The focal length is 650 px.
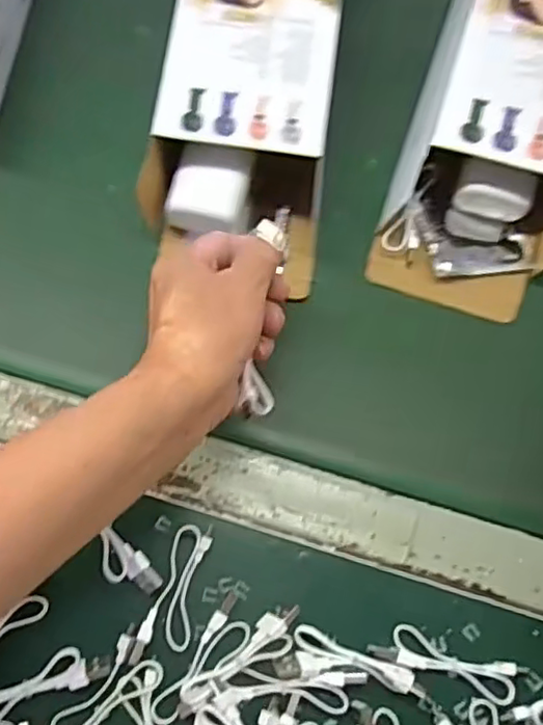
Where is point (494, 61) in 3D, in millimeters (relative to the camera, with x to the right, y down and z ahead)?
(126, -170, 430)

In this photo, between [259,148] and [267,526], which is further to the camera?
[259,148]

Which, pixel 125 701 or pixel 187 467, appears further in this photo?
pixel 187 467

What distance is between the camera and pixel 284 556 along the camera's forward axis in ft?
1.138

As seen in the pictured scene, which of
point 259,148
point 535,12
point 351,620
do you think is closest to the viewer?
point 351,620

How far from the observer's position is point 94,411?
26.9cm

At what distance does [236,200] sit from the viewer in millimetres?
415

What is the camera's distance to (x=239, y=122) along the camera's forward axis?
0.397 m

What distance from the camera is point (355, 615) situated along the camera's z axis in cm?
33.7

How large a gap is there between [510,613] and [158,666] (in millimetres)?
190

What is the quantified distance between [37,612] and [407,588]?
7.79 inches

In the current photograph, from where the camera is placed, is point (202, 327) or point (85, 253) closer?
point (202, 327)

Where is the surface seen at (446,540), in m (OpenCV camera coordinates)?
(0.096, 0.101, 0.365)

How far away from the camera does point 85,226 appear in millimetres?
479

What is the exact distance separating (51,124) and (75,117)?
0.018 meters

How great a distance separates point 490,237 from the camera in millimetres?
448

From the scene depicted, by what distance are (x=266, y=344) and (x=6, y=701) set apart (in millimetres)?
228

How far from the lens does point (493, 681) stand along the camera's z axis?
1.088ft

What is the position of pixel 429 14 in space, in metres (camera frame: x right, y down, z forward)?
(0.105, -0.237, 0.513)

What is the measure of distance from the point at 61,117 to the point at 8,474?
0.300 metres

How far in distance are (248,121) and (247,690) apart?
0.315 meters

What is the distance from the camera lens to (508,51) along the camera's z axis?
1.424ft

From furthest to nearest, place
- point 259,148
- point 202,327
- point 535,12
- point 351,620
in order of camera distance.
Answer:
point 535,12 > point 259,148 > point 351,620 > point 202,327
